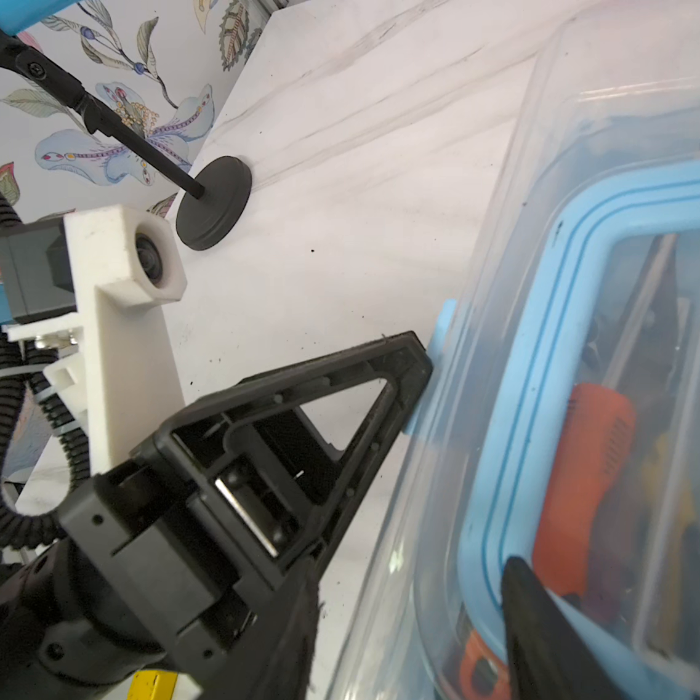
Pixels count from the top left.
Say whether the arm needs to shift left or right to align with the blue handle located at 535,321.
right
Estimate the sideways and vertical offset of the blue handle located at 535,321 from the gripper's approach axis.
3.7 cm right / 4.3 cm up
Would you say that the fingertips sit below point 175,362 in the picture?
yes
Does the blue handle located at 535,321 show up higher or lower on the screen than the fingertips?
higher
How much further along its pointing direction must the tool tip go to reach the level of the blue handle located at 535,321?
4.4 cm
